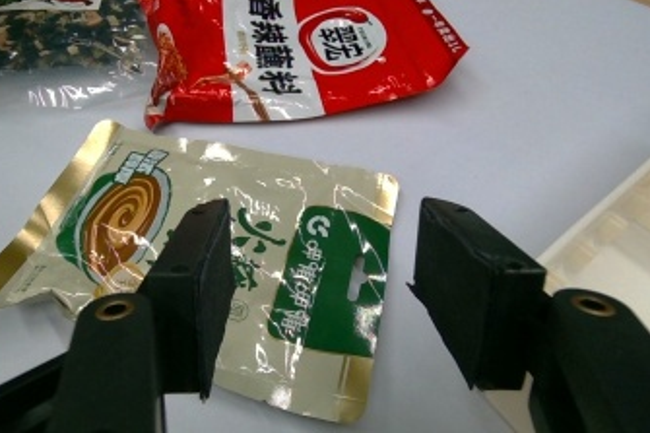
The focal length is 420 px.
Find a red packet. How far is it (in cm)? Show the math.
Location: (299, 53)
Edge pixels: (159, 50), (458, 35)
Size in pixels = √((458 - 159)² + (50 - 35)²) = 299 px
True size ≈ 19.7 cm
Distance = focal length × true size / size in pixels = 420 × 19.7 / 299 = 27.7 cm
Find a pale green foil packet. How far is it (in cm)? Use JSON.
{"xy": [313, 208], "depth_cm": 22.4}
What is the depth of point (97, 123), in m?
0.271
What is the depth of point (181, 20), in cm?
29.0
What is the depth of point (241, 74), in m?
0.284
